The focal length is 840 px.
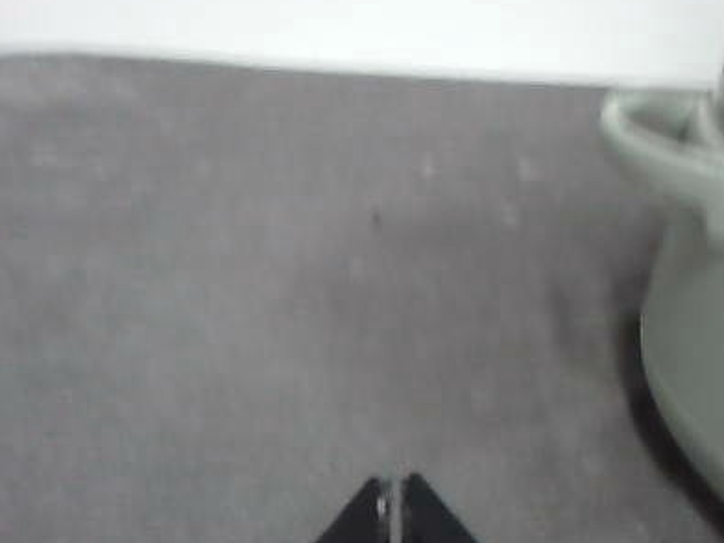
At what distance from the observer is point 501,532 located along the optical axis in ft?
0.903

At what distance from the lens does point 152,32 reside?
2.372 feet

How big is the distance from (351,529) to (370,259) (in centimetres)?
34.6

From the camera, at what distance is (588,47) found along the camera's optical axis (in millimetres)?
713

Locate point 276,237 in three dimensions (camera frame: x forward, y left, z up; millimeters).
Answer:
(454, 46, 18)

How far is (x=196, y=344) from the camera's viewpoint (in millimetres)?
366

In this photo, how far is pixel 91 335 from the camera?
370 millimetres

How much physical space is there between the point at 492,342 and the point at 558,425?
0.060 m

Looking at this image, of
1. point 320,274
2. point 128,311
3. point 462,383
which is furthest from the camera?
point 320,274

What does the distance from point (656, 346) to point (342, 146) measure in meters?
0.320

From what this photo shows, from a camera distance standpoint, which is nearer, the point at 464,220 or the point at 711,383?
the point at 711,383

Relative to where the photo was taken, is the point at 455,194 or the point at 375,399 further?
the point at 455,194

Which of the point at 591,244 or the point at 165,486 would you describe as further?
the point at 591,244

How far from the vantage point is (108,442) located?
1.020 ft

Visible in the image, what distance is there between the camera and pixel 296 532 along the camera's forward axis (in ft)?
0.900

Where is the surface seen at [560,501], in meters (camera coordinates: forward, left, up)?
(0.288, -0.069, -0.080)

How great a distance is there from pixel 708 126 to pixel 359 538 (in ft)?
0.715

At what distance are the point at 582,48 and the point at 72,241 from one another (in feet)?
1.529

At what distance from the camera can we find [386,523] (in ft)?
0.318

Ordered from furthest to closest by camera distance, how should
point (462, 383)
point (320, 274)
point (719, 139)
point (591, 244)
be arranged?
point (591, 244)
point (320, 274)
point (462, 383)
point (719, 139)

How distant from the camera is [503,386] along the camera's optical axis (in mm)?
345

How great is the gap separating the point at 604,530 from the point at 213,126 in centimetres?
41.4

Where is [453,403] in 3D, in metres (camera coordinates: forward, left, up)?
(0.334, -0.037, -0.053)
